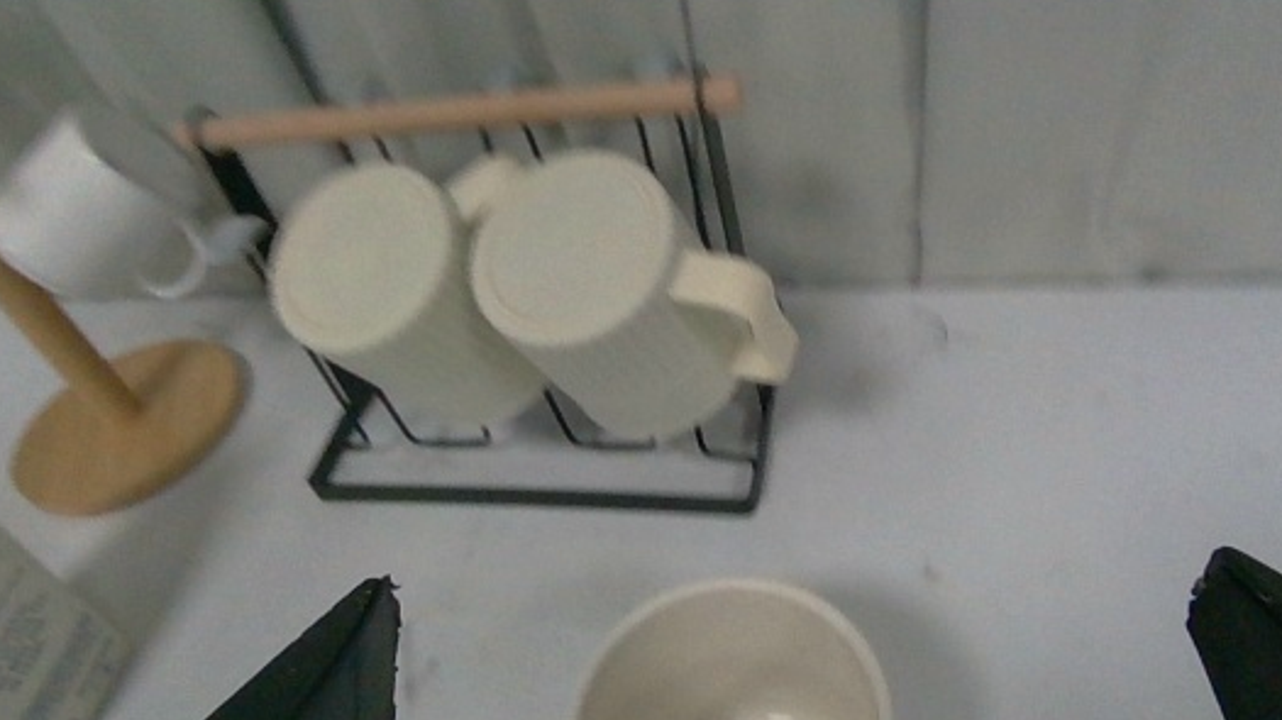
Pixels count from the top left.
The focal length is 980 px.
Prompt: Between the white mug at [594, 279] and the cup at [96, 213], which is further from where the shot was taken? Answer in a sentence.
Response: Of the cup at [96, 213] and the white mug at [594, 279], the more distant from the viewpoint is the cup.

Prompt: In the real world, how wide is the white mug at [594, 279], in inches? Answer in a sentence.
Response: The span of the white mug at [594, 279] from edge to edge is 2.9 inches.

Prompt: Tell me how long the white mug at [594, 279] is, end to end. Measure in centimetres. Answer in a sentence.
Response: The longest measurement of the white mug at [594, 279] is around 13.1 centimetres.

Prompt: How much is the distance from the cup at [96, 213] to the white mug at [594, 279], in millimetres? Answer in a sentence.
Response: The distance of the cup at [96, 213] from the white mug at [594, 279] is about 265 millimetres.

